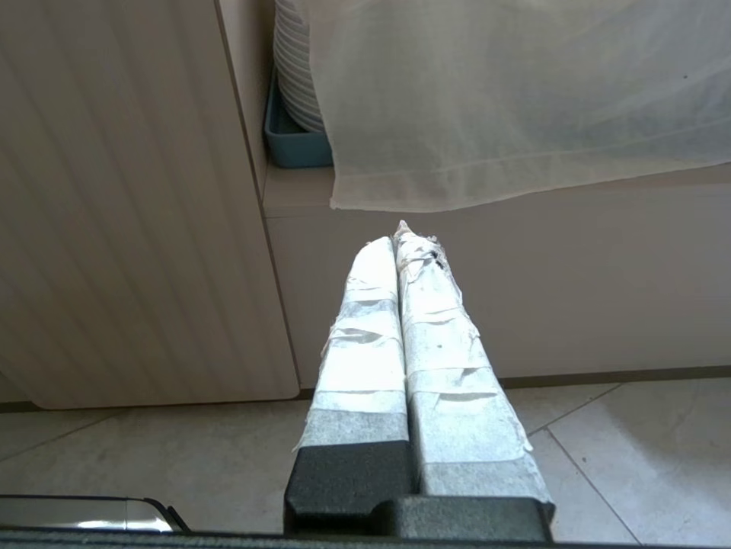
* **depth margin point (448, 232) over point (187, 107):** 13.4 centimetres
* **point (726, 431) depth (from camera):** 74.7 centimetres
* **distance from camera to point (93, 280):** 54.2 centimetres
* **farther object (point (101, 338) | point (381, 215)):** Point (101, 338)
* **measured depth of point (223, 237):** 50.3 centimetres
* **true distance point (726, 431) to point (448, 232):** 58.3 centimetres
